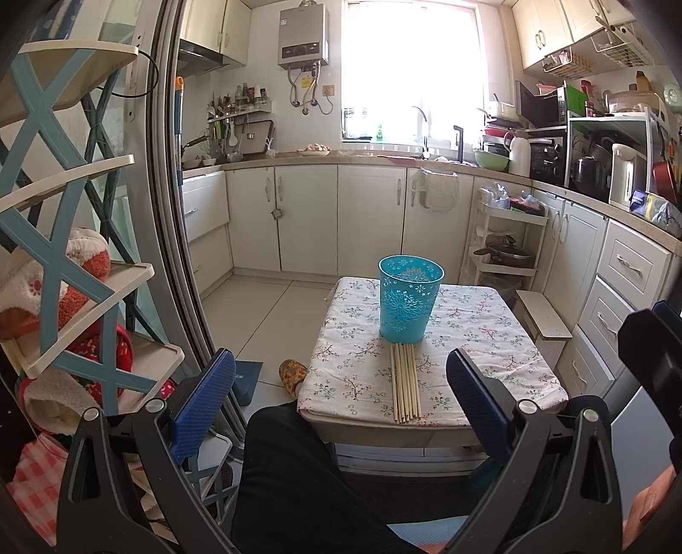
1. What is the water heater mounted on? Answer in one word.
Wall
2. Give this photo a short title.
Robot grippers at a kitchen table
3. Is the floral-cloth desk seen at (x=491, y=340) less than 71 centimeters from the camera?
Yes.
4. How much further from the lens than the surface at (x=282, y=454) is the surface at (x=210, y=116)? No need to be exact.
The surface at (x=210, y=116) is 130 centimeters farther back.
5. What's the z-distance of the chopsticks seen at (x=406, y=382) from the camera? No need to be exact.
Looks like 43 centimeters.
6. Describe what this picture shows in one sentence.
Two dark grippers reach toward a small table with a floral cloth, which holds a turquoise basket and a row of thin sticks, in a kitchen with white cabinets.
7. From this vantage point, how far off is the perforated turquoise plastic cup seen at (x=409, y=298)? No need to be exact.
About 47 centimeters.
